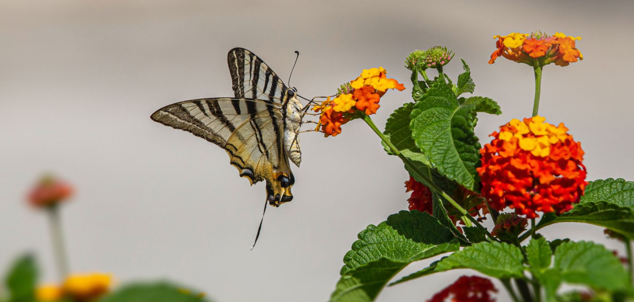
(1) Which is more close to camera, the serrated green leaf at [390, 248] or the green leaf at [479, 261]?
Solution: the green leaf
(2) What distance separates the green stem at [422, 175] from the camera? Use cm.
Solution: roughly 23.9 centimeters
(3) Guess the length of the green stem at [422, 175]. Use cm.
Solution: roughly 5.0 centimeters
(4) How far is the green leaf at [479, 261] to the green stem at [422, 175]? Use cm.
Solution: roughly 4.2 centimeters
